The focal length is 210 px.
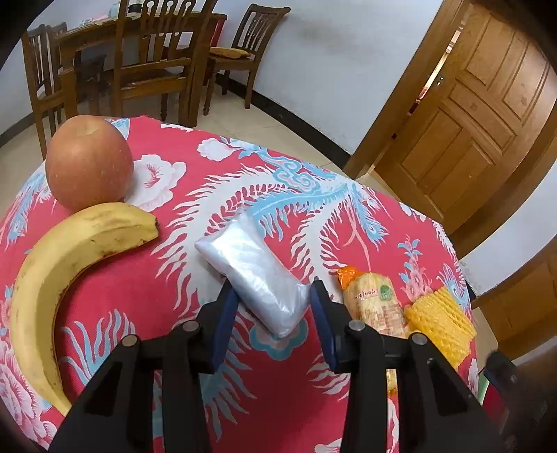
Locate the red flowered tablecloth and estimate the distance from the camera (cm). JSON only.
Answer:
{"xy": [215, 167], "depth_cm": 18.7}

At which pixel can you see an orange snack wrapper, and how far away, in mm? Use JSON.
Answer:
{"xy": [374, 303], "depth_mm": 129}

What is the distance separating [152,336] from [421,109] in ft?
5.50

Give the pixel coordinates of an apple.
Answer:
[89,161]

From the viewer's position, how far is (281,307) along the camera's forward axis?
10.5cm

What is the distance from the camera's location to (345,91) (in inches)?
41.92

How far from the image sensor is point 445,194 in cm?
111.0

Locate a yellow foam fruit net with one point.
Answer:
[440, 319]

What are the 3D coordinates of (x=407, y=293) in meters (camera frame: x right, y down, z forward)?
(0.127, 0.060, 0.173)

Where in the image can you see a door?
(470, 115)

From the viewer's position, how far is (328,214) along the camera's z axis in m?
0.20

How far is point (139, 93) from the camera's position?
59.9cm

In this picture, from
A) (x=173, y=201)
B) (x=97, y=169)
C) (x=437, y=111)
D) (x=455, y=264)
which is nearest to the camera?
(x=97, y=169)

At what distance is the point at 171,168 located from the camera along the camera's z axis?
0.555 ft

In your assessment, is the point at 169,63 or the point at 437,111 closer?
the point at 169,63

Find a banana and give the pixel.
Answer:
(66, 275)

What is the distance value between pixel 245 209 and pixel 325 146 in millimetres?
1365

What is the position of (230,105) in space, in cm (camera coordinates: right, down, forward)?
(-37.1, -100.4, 147.7)

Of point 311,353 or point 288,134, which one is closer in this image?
point 311,353

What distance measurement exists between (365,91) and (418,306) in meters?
1.28

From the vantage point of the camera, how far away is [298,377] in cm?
10.7

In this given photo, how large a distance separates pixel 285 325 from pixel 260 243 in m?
0.05

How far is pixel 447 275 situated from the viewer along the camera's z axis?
0.22 m
